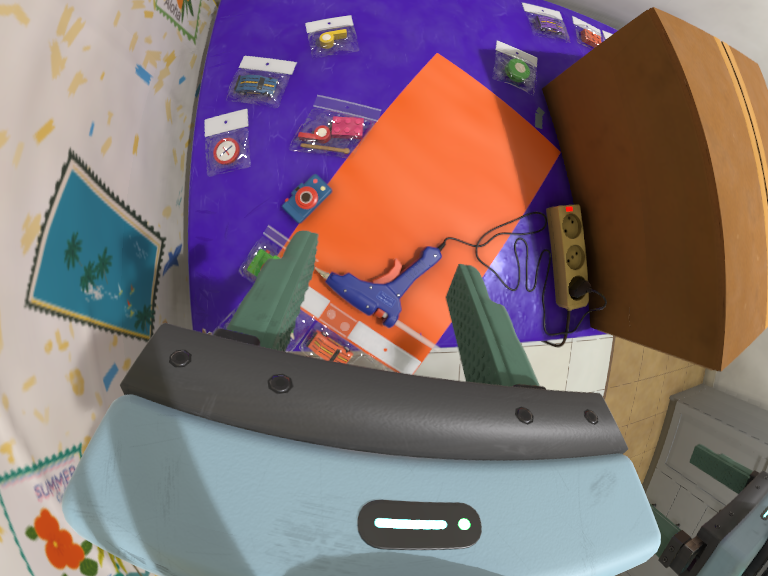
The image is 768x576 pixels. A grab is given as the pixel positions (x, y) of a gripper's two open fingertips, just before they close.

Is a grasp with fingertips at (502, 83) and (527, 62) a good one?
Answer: Yes

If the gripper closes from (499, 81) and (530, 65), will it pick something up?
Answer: Yes

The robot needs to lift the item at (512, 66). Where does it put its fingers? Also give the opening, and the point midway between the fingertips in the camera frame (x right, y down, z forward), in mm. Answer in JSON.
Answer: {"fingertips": [[513, 54], [517, 92]], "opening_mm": 73, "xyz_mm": [204, -334, 418]}

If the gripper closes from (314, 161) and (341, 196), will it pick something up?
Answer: No

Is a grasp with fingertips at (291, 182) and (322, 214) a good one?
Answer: Yes

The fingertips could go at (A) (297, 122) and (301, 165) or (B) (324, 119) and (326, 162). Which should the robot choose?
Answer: B

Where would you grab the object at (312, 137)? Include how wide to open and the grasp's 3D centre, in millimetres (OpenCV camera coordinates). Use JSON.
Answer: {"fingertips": [[328, 159], [331, 112]], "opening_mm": 68, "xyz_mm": [-71, -201, 405]}

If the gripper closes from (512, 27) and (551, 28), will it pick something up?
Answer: No

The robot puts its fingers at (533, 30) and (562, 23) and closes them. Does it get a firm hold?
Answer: Yes

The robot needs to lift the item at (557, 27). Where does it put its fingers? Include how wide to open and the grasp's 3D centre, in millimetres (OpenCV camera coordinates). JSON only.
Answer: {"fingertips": [[529, 13], [564, 42]], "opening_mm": 81, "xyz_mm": [288, -459, 414]}

